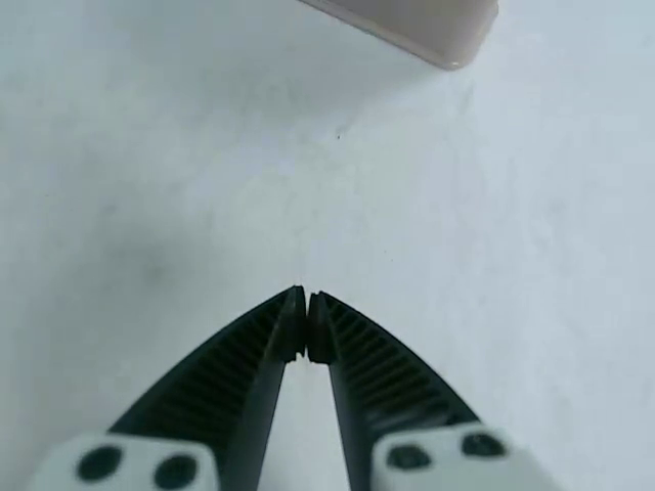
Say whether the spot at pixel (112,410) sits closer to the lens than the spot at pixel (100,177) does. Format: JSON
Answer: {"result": true}
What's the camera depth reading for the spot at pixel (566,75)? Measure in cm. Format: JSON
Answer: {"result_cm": 31}
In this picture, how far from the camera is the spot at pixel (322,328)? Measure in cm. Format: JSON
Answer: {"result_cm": 12}
